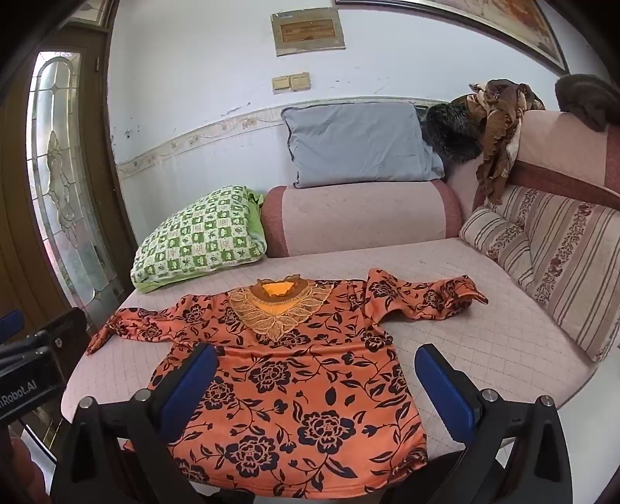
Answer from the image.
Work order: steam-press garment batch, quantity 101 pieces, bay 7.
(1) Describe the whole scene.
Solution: A patterned long-sleeved garment is spread out on a sofa, with several cushions around it and clothes draped over the backrest. Two gripper fingers reach in from the bottom of the view. Behind the sofa is a pale wall with a picture frame, and a door with a decorative glass panel stands on the left.
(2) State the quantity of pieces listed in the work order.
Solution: 101 pieces
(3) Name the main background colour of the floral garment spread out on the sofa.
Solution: Orange
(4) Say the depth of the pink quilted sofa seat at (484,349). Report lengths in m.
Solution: approx. 0.362 meters
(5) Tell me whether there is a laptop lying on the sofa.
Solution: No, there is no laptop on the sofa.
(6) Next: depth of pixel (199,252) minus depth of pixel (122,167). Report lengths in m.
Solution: approx. -0.211 meters
